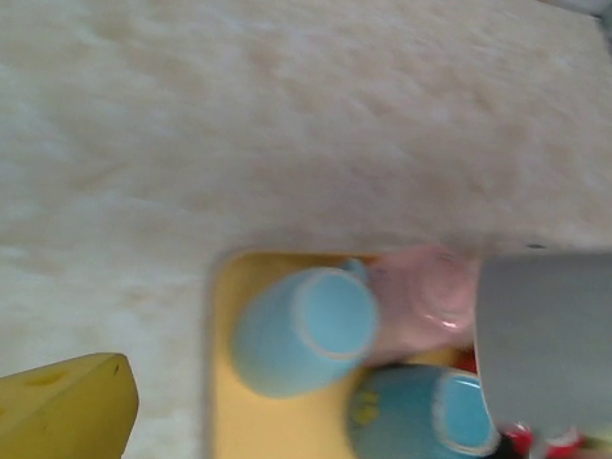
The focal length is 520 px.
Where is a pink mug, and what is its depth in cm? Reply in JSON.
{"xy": [423, 287], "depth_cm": 34.8}
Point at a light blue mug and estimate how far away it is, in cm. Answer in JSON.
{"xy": [420, 422], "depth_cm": 33.1}
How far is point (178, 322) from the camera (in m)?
0.371
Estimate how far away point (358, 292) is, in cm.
33.1
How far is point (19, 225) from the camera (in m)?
0.349
